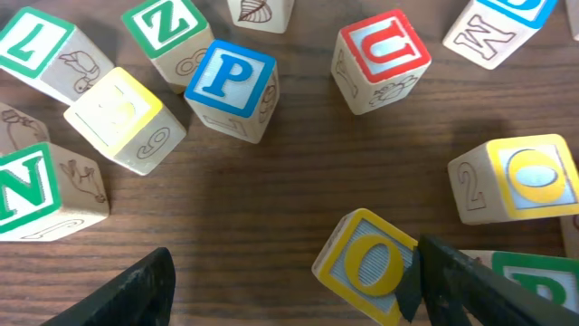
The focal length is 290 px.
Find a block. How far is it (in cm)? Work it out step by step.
Position in the image: (119, 116)
Edge pixels: (99, 150), (153, 95)
Size in the image = √((153 − 99)² + (150 − 95)²) = 77 px
Real size ≈ 3.0 cm
Distance = focal length × real size ÷ size in the image = 290 × 3.0 ÷ 77 = 11.3 cm
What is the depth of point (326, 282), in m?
0.097
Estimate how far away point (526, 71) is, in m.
0.151
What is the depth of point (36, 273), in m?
0.129
